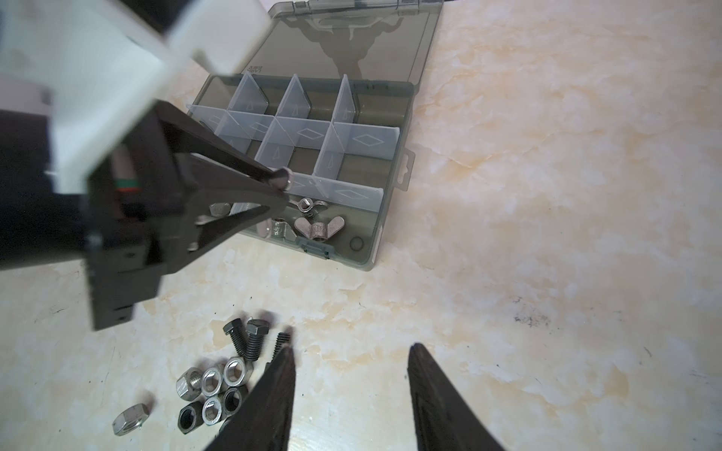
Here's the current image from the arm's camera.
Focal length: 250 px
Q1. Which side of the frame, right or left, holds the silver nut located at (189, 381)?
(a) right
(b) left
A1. (b) left

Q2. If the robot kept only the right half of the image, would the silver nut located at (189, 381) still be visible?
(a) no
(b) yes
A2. (a) no

